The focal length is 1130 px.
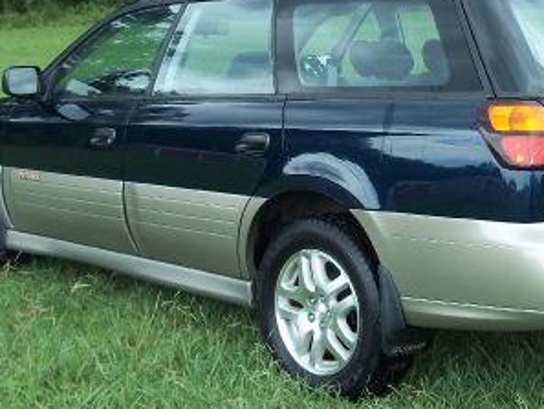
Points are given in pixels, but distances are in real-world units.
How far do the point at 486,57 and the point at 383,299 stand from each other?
0.89 metres

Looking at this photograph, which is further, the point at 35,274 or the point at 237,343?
the point at 35,274

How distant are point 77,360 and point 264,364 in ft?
2.33

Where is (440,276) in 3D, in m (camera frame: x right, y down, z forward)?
(0.55, 0.23, 3.70)

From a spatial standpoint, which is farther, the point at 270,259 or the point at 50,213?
the point at 50,213

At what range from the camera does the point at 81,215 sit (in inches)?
207

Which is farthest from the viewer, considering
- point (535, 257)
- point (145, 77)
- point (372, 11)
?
point (145, 77)

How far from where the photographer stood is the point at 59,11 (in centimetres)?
3383

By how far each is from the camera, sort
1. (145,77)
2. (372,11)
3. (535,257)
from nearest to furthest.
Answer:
1. (535,257)
2. (372,11)
3. (145,77)

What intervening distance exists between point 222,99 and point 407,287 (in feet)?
4.18

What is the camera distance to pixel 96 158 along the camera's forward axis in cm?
515

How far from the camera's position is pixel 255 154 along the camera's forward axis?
4.35 m

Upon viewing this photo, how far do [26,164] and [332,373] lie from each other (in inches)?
88.3

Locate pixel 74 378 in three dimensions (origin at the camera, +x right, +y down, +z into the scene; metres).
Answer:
(-0.73, 0.64, 4.28)

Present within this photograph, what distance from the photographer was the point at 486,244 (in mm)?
3568

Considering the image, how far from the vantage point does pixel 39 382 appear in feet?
13.8

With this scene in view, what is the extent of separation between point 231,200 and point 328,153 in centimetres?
55

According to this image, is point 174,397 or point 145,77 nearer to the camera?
point 174,397

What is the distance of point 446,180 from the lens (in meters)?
3.68

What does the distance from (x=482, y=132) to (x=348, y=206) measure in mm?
569

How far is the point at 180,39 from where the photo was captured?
5.01m

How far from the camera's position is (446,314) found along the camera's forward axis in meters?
3.71

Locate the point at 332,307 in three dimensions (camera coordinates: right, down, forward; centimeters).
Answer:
(22, 37, 411)
